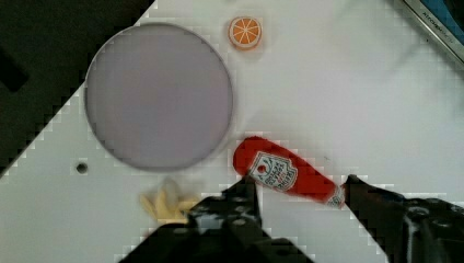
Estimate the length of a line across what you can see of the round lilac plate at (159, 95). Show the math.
Physical span ≈ 23.6 cm
Edges: (85, 97), (232, 97)
Span in the image = 232 − 85 = 147 px
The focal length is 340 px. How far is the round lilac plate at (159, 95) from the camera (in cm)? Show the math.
Distance from the camera = focal length × physical span / span in the image = 340 × 23.6 / 147 = 54.6 cm
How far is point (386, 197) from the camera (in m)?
0.14
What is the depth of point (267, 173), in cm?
53.8
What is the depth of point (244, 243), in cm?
9.3
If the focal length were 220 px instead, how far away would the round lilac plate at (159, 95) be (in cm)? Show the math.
Distance from the camera = focal length × physical span / span in the image = 220 × 23.6 / 147 = 35.3 cm
